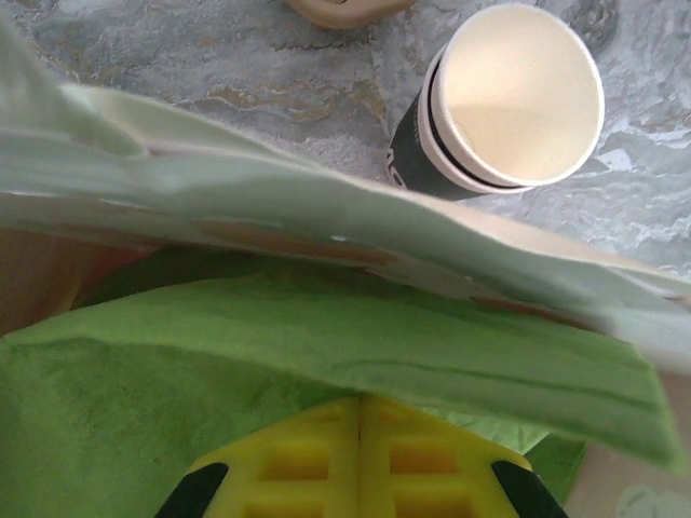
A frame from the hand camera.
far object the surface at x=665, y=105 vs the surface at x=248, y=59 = surface at x=665, y=105
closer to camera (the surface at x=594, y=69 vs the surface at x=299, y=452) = surface at x=299, y=452
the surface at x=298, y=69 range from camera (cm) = 30.6
